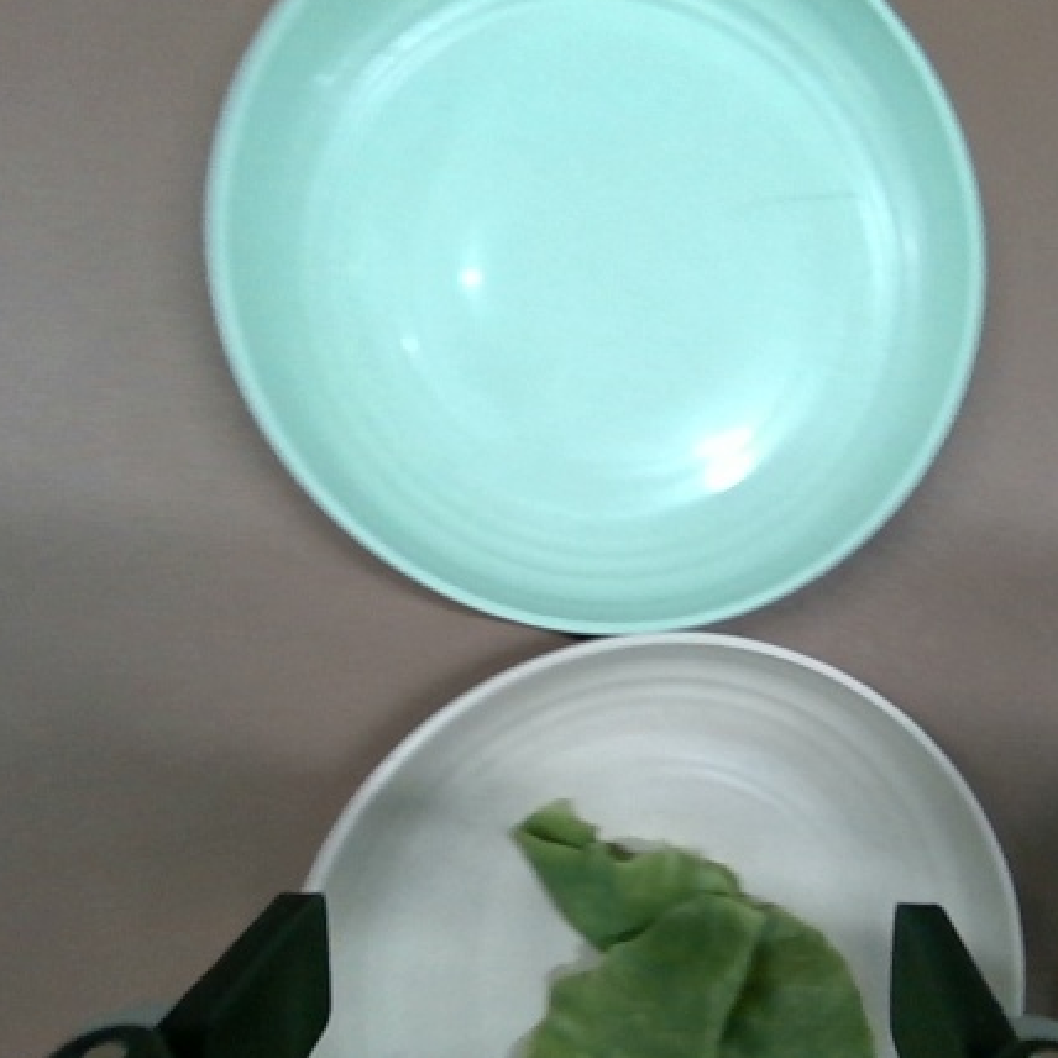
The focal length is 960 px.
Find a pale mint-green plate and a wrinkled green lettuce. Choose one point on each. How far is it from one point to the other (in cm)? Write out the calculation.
Pale mint-green plate: at (596, 273), depth ≈ 26.6 cm
Wrinkled green lettuce: at (710, 1044), depth ≈ 25.1 cm
Gap in the image plane ≈ 21.0 cm
Depth gap = 26.6 − 25.1 = 1.5 cm
Total distance = √(gap in the image plane² + depth gap²) = √(21.0² + 1.5²) = 21.1 cm
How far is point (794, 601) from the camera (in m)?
0.281
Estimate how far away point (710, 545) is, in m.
0.266
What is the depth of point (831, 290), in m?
0.275
